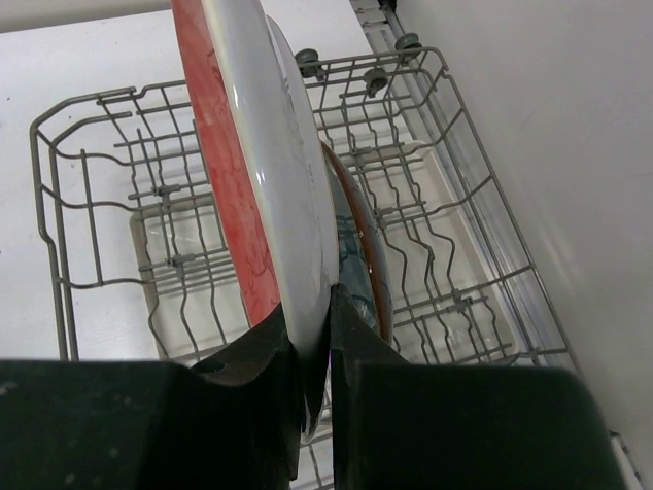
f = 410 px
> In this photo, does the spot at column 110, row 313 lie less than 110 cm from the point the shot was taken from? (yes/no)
yes
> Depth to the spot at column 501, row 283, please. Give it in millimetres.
roughly 467 mm
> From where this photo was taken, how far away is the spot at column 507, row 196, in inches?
roughly 21.2 in
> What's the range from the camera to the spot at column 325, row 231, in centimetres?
roughly 12.0 cm
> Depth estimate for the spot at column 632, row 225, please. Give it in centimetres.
roughly 37.5 cm
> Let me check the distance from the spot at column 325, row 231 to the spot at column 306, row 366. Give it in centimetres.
roughly 3.9 cm
